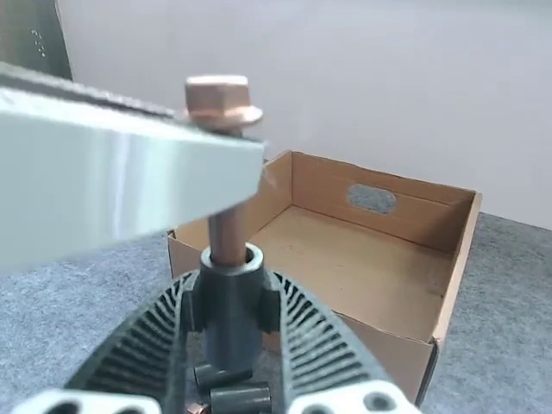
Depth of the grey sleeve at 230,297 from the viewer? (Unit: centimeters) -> 11 centimetres
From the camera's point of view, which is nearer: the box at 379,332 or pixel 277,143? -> the box at 379,332
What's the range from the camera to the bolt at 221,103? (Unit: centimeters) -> 10 centimetres
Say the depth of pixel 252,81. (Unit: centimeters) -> 54 centimetres
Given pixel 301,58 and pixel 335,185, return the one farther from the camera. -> pixel 301,58
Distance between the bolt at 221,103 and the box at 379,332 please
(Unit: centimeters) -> 16 centimetres
